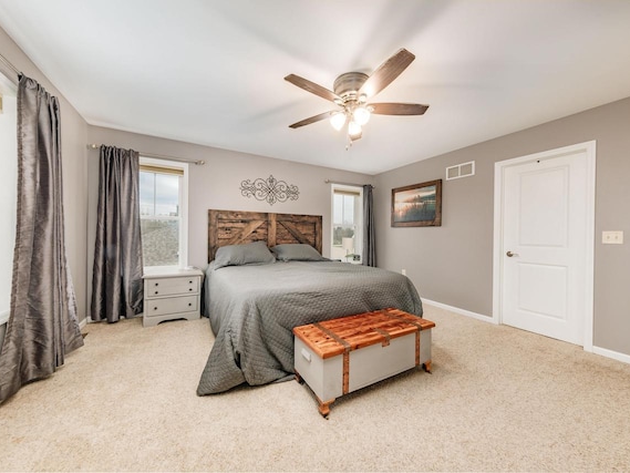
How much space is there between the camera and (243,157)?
3.74 meters

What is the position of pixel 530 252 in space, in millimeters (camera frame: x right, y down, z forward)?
(2470, 176, 2959)

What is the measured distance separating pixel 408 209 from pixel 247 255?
2770 millimetres

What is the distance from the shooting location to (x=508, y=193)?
3123 millimetres

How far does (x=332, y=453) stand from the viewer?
4.08 feet

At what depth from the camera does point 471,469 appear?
1.18 meters

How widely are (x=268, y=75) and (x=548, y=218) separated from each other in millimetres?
3203

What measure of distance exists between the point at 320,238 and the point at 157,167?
2.63m

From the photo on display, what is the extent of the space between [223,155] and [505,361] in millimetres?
3977

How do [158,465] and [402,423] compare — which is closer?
[158,465]

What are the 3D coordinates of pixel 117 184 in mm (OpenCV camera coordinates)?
(-2295, -606, 2858)

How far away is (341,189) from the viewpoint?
4800 mm

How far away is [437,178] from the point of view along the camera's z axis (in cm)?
386

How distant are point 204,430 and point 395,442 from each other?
1.02 m

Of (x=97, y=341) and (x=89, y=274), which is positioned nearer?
(x=97, y=341)

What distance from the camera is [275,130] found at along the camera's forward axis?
9.67ft

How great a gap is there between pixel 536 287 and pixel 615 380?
1.11 m

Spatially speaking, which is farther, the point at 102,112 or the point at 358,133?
the point at 102,112

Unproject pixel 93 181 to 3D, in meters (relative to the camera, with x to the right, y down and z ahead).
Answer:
(-2.59, -0.65, 2.87)

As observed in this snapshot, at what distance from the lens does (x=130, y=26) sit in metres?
1.48

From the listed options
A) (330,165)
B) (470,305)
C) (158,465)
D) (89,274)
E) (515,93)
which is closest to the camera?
(158,465)

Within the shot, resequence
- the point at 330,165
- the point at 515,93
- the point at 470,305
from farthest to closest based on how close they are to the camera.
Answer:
the point at 330,165, the point at 470,305, the point at 515,93

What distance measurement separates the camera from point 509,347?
2.51 metres
